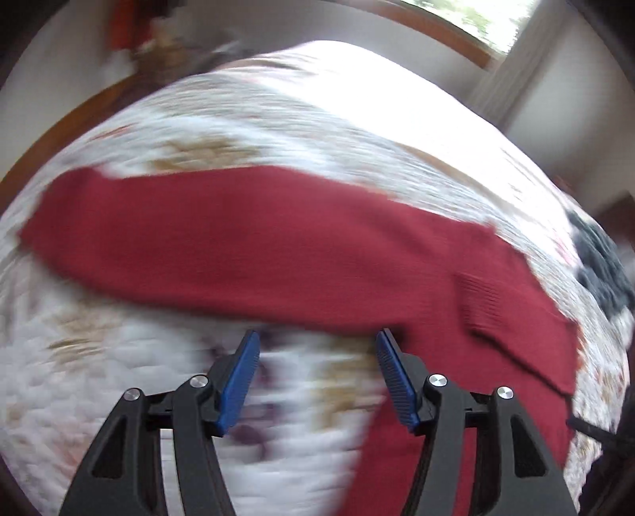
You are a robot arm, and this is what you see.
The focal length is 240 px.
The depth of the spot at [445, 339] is 20.3 cm.
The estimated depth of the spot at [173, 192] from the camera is 19.8 cm.
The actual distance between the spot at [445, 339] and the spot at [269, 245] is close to 18.2 cm.
